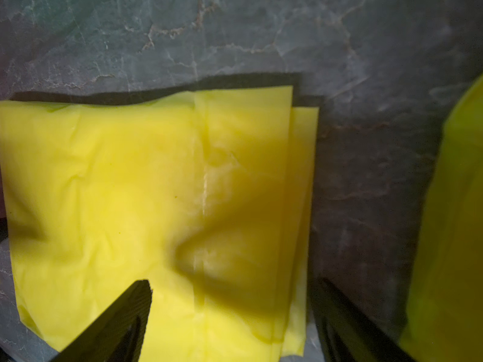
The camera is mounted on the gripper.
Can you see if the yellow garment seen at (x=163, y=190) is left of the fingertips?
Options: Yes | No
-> Yes
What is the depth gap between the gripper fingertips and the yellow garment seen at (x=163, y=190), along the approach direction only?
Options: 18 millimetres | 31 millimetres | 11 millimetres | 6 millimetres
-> 31 millimetres
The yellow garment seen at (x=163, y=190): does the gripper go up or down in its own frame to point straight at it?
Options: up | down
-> up
